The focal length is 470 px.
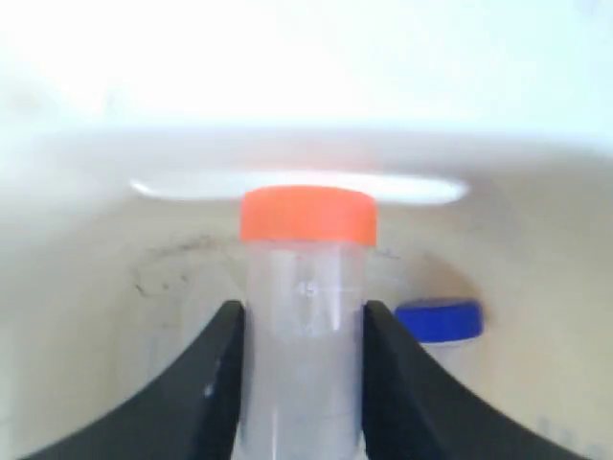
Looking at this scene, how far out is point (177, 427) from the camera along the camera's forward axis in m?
0.068

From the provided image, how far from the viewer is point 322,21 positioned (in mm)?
239

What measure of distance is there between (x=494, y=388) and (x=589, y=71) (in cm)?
15.9

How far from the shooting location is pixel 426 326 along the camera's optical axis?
208 millimetres

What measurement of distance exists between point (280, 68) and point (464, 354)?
0.164m

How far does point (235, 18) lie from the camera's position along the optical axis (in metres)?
0.239

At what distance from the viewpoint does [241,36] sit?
23.9 centimetres

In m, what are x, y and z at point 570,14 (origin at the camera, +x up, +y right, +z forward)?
(0.096, 0.130, 0.234)

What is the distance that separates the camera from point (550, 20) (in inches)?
9.22

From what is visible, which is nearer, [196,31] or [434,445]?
[434,445]

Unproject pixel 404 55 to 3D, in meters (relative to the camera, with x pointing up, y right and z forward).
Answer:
(0.078, 0.050, 0.238)

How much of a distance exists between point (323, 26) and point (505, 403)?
20.1 centimetres

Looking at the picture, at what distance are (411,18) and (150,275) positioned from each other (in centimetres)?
18.1

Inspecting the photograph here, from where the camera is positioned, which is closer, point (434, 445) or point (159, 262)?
point (434, 445)

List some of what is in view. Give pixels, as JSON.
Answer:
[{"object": "orange-red cap", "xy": [307, 216]}]

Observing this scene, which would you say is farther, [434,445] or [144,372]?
[144,372]

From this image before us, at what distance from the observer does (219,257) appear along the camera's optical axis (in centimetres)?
22.9

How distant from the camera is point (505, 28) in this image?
0.235m
